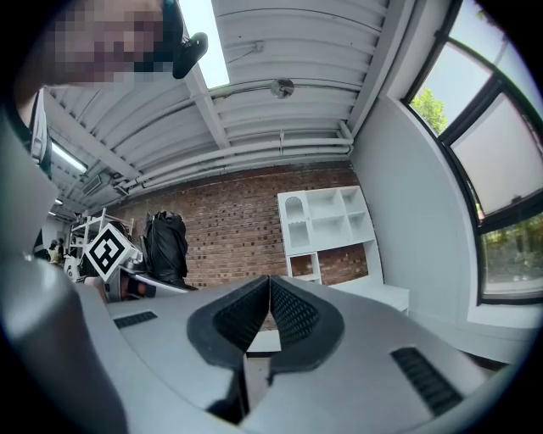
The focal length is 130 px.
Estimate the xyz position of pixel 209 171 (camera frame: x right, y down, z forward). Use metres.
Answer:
(-0.909, -0.615, 1.699)

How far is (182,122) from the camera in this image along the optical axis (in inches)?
49.68

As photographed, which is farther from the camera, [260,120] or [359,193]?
[260,120]

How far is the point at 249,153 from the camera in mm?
1588

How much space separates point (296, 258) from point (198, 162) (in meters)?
1.853

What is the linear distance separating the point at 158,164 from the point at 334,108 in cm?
296.7

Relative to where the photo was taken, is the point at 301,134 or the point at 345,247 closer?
the point at 345,247

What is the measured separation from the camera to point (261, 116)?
141.5cm

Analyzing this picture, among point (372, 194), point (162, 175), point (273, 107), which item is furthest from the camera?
point (162, 175)

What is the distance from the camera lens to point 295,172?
1.797 m

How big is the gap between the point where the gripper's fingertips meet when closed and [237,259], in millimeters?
1498

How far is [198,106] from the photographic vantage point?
953mm

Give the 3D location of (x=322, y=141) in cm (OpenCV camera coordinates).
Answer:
(63.0, -89.4, 140.5)

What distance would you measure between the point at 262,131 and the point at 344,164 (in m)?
1.352

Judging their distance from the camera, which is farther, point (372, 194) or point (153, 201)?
point (153, 201)

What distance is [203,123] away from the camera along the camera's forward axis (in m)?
1.364

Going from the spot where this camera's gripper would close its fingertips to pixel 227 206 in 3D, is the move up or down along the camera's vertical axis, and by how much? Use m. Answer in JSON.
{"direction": "up", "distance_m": 0.157}

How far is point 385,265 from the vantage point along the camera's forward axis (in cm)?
121.5

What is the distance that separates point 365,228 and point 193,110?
2.478 m

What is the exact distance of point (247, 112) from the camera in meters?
1.341

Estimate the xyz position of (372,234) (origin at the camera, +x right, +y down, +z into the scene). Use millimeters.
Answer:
(1083, 219, 1160)

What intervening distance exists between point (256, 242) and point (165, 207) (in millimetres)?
1637

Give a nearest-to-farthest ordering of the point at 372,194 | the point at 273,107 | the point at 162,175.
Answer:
the point at 273,107 → the point at 372,194 → the point at 162,175

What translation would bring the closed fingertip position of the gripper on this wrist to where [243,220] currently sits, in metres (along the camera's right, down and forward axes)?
(-0.361, 0.033, 1.502)

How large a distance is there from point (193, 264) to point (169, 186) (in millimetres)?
1465

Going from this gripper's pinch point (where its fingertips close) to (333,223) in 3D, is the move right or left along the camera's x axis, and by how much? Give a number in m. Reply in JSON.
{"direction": "right", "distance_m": 0.742}

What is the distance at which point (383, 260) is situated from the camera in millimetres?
1268
